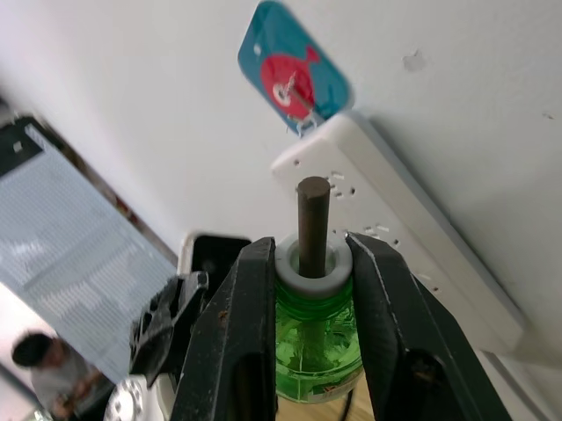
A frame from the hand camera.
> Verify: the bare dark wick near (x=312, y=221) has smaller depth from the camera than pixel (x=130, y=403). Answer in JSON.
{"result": true}
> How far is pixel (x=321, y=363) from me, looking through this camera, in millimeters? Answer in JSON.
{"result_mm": 99}
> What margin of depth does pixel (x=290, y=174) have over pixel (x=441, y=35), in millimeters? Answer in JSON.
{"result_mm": 92}
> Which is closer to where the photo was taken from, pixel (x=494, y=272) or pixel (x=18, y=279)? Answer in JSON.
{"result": "pixel (x=494, y=272)"}
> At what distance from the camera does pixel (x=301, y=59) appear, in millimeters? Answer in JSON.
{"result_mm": 192}
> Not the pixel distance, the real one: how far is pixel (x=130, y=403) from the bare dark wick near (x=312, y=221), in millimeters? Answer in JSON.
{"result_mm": 205}
